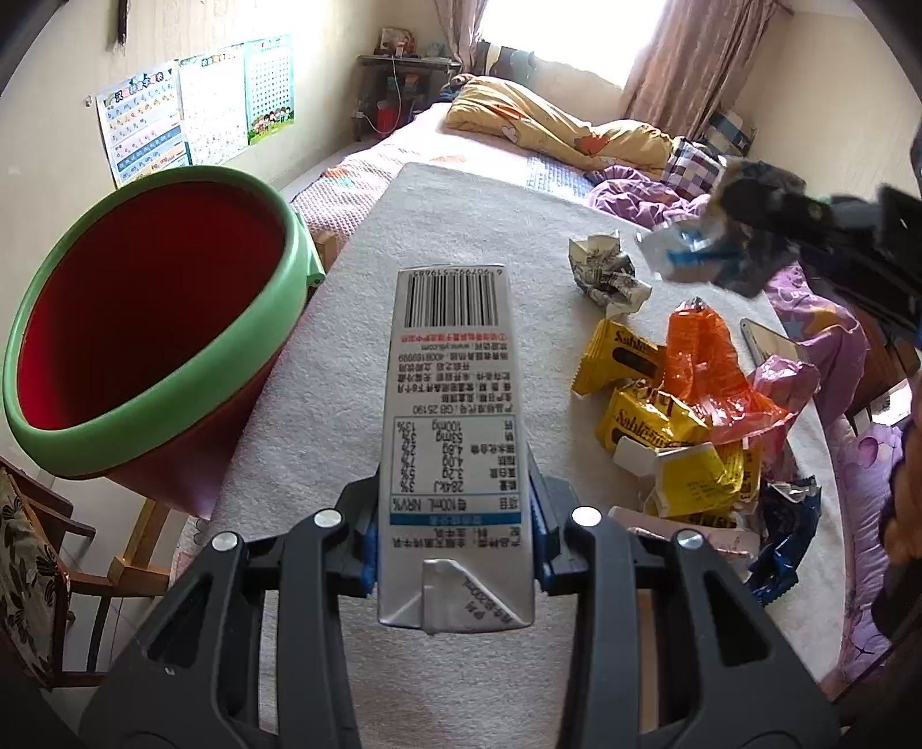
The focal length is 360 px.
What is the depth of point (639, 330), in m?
0.24
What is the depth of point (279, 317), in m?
0.14
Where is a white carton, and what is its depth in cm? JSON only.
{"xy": [453, 498], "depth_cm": 7.4}
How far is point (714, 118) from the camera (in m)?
1.62
